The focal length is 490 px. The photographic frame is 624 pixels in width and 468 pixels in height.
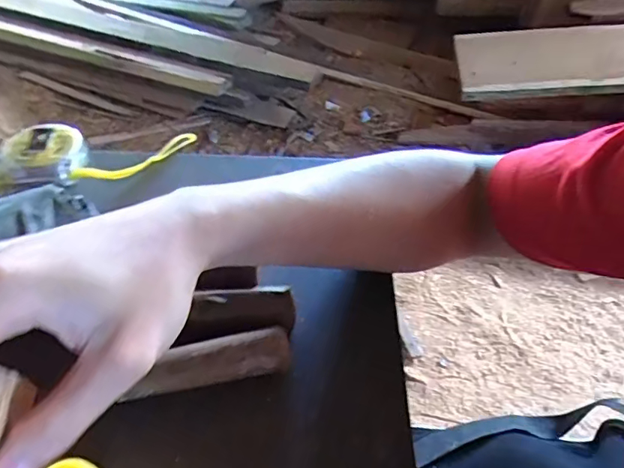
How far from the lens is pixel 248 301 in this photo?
1.065ft

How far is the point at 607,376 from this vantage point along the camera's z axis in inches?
43.72

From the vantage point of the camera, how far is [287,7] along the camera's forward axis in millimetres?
2198

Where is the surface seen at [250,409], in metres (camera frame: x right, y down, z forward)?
(-0.038, 0.109, 0.307)

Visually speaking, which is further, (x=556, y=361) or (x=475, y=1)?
(x=475, y=1)

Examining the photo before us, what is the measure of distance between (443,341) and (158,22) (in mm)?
1693

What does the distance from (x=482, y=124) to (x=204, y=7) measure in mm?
1330

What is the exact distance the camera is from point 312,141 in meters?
1.712

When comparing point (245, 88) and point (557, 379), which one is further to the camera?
point (245, 88)

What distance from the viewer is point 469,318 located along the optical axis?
122.4 centimetres

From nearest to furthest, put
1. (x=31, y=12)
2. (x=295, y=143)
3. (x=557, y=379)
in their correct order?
(x=557, y=379) → (x=295, y=143) → (x=31, y=12)

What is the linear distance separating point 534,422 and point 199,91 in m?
1.538

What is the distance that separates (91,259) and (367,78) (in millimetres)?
1788

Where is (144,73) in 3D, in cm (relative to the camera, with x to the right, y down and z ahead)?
(-58.4, -56.0, 172.4)

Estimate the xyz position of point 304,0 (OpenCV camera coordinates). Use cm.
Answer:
(-3.1, -102.0, 215.9)

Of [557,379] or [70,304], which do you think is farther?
[557,379]

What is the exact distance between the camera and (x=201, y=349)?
0.302 metres

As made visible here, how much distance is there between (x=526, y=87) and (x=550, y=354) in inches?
27.36

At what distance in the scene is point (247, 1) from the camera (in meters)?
2.174

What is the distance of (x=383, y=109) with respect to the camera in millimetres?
1773

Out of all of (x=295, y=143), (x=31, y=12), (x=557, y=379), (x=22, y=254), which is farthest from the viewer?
(x=31, y=12)

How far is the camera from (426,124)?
1.745 metres

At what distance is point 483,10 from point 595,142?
1723 mm
